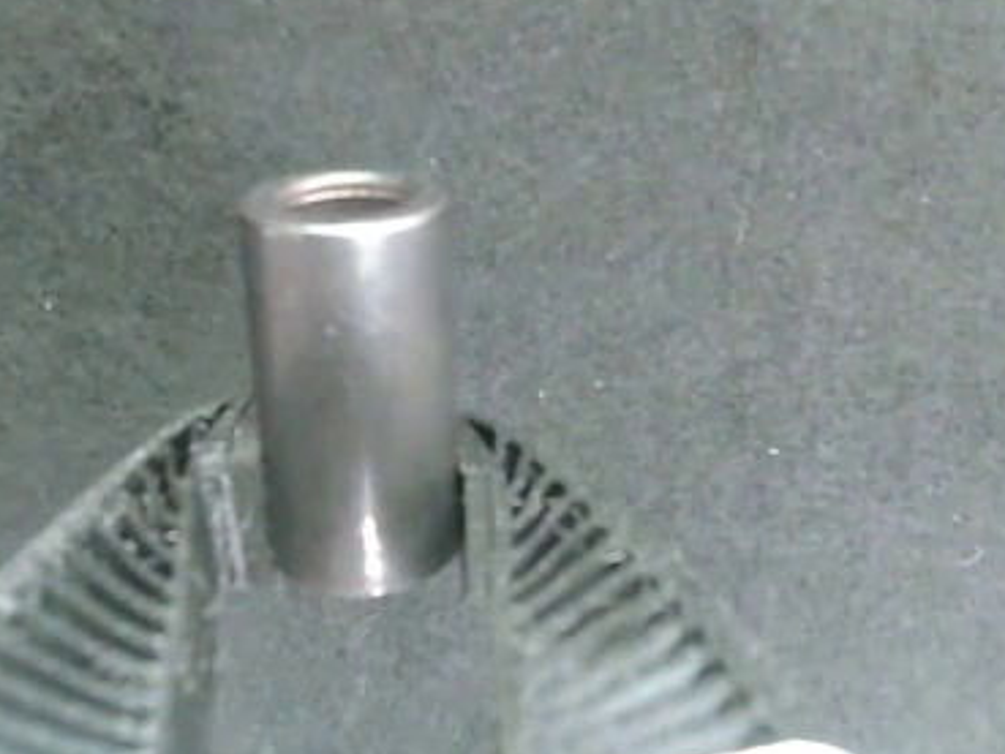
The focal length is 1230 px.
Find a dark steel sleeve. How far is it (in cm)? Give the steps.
Position in the image: (344, 246)
Endpoints: (255, 389), (454, 378)
Span in pixels = sqrt((454 - 255)^2 + (389 - 378)^2) = 199 px
Real span: about 1.9 cm
Distance from the camera = focal length * real span / span in pixels = 1230 * 1.9 / 199 = 11.7 cm
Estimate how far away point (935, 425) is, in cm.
17.4
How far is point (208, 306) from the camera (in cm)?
17.2
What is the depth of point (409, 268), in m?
0.112
